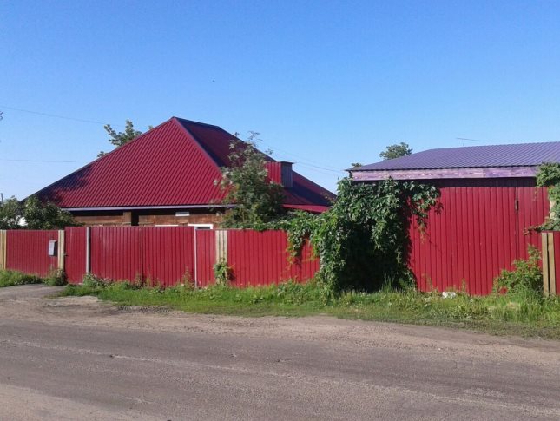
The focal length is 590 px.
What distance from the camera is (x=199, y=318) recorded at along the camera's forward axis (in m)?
12.4

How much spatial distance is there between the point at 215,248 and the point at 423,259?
18.7 feet

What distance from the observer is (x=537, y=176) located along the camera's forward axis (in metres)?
12.3

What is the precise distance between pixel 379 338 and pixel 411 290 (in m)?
4.22

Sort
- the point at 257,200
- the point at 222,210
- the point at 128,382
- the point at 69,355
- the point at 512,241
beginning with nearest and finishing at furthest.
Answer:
the point at 128,382
the point at 69,355
the point at 512,241
the point at 257,200
the point at 222,210

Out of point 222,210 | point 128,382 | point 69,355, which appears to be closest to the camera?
point 128,382

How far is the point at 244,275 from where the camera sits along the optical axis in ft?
51.8

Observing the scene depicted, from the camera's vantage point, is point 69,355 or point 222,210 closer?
point 69,355

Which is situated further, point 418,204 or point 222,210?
point 222,210

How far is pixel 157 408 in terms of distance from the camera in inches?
246

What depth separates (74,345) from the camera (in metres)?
9.73

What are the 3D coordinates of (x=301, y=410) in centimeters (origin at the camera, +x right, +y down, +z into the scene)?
(23, 208, 611)

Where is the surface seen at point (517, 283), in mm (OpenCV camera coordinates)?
(5061, 1557, 12523)

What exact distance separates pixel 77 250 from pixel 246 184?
19.1 ft

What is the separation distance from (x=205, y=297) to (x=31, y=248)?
8.39 meters

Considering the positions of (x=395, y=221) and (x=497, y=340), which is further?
(x=395, y=221)

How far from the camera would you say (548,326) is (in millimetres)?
10055

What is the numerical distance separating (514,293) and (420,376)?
5.72 m

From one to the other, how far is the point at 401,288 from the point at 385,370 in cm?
663

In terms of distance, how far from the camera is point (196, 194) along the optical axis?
2302 cm

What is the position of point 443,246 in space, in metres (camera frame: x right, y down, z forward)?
(3.82, 0.85, 13.73)

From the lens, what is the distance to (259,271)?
15.6 metres

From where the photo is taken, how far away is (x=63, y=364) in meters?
8.31
